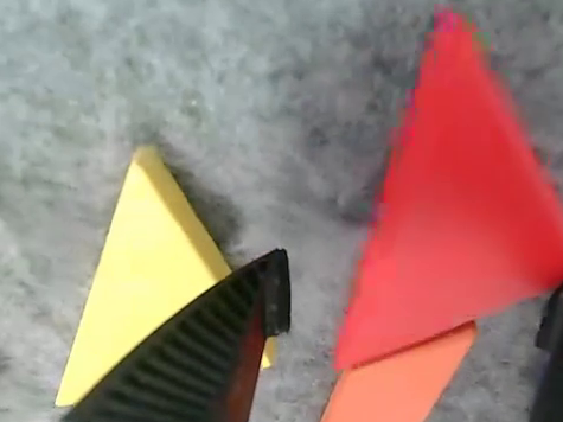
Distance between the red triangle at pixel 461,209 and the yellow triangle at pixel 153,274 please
Roughly 0.071m in a straight line.
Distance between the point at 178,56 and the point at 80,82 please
Roughly 0.022m in a straight line.
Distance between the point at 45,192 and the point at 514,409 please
Roughly 0.139m in a straight line.
